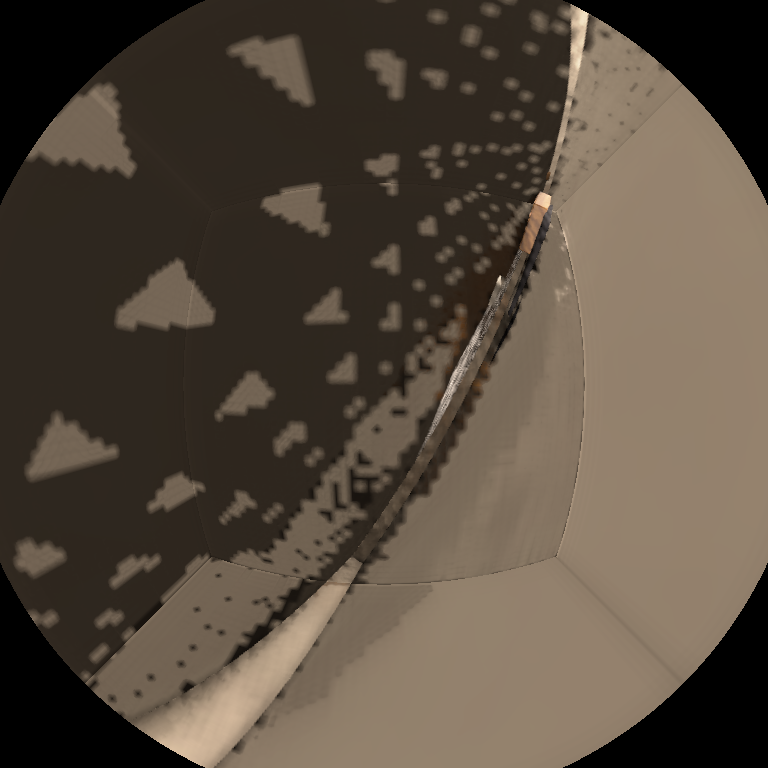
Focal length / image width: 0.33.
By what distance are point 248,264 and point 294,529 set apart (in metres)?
0.109

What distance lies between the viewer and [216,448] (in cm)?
3.8

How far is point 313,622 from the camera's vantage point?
11.89 inches

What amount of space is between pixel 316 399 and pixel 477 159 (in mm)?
112

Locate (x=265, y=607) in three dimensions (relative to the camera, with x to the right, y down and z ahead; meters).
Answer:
(-0.087, 0.164, 0.121)

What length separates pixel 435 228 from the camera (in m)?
0.074

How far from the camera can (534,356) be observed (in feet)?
0.423

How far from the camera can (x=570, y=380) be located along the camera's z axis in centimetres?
6.3

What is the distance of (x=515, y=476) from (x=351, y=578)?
2.855 ft

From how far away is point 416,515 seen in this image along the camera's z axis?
0.926 ft

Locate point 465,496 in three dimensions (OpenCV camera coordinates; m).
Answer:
(0.042, 0.058, 0.119)

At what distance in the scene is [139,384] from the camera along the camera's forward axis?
2.1 cm

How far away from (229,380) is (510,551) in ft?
0.217

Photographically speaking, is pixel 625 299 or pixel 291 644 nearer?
pixel 625 299

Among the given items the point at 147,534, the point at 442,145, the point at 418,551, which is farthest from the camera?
the point at 418,551

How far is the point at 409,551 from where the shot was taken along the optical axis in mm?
164

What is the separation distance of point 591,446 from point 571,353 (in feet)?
0.154

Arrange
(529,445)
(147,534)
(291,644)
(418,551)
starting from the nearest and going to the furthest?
(147,534), (529,445), (418,551), (291,644)

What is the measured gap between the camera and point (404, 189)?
0.048 metres

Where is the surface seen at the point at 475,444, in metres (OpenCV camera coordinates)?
(0.070, 0.047, 0.184)

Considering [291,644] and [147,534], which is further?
[291,644]

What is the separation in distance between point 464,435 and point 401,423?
132 mm

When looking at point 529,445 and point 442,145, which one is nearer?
point 442,145
